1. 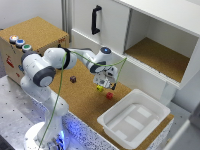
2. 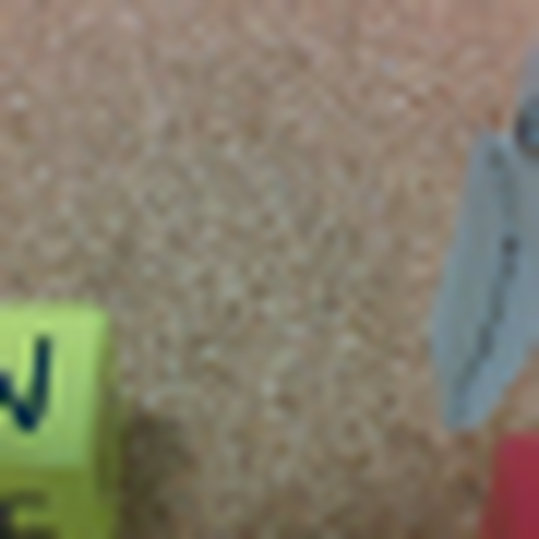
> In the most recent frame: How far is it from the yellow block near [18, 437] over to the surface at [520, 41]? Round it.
~18 cm
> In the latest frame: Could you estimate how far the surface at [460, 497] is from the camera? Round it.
~24 cm
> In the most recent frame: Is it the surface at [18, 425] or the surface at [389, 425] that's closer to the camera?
The surface at [18, 425]
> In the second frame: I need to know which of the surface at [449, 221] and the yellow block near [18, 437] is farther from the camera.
The surface at [449, 221]
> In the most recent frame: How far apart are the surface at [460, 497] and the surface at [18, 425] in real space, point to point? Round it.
~9 cm
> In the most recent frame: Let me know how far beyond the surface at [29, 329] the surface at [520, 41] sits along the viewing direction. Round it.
~11 cm
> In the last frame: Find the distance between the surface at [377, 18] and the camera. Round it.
~34 cm
